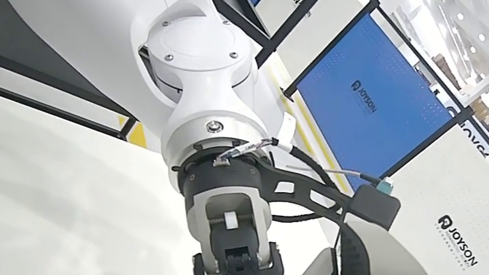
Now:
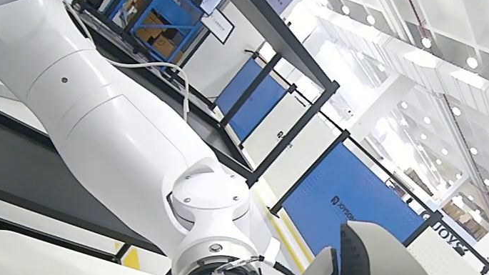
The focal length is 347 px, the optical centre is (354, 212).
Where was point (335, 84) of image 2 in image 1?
out of view
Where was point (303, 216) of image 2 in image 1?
[320, 102]
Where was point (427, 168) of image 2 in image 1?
[458, 57]
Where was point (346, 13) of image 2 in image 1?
out of view
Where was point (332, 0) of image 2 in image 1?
out of view
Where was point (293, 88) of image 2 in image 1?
out of view
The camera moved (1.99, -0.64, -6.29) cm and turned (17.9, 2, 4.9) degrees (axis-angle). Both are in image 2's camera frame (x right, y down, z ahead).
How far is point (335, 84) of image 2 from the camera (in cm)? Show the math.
In image 1: out of view, so can't triangulate
Depth by eye ≈ 82.5 cm
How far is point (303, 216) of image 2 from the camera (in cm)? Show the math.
In image 1: (320, 102)
Lens distortion: small
With the camera's turn undone = (320, 102) rotated by (-17.9, -2, -4.9) degrees = (305, 217)
Parallax in x = 305 − 303 = 2 px, too small to triangulate
Depth by eye ≈ 220.7 cm
